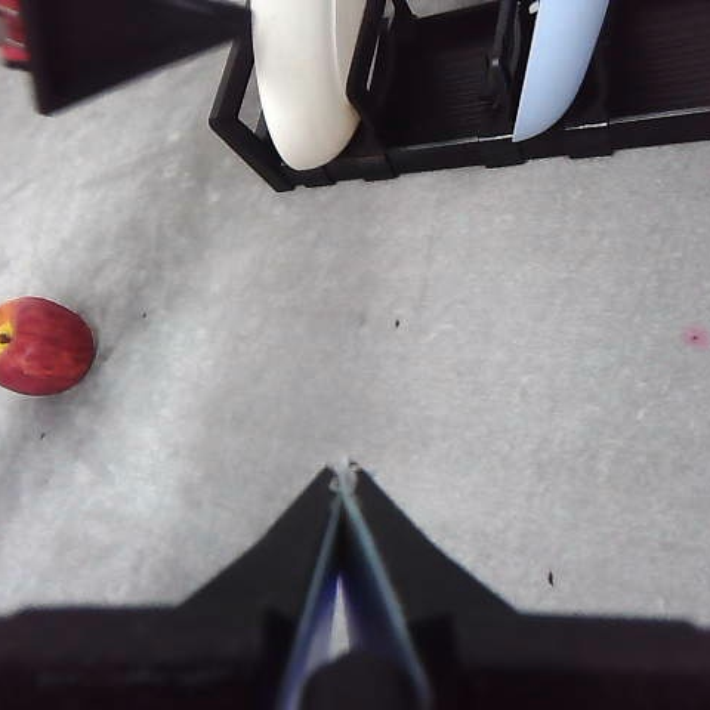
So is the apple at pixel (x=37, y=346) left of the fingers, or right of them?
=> left
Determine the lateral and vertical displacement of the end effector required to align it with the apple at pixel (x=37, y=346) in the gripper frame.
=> left: 22.0 cm, down: 9.4 cm
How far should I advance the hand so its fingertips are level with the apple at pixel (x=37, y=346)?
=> 32.7 cm
